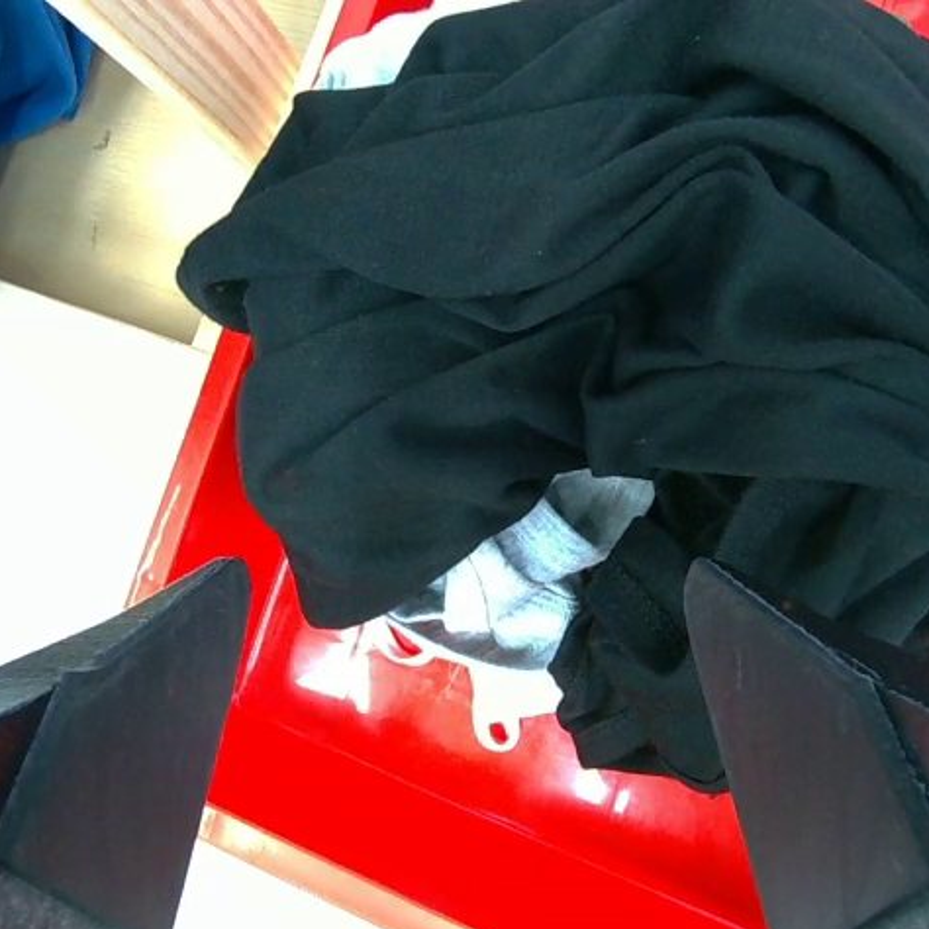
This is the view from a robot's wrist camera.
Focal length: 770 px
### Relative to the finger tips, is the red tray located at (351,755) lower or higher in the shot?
lower

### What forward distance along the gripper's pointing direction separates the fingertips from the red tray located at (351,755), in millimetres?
37 mm

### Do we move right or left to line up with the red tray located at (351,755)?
left

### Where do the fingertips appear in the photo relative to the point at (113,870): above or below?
above

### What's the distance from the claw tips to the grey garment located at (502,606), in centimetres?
9.4 cm

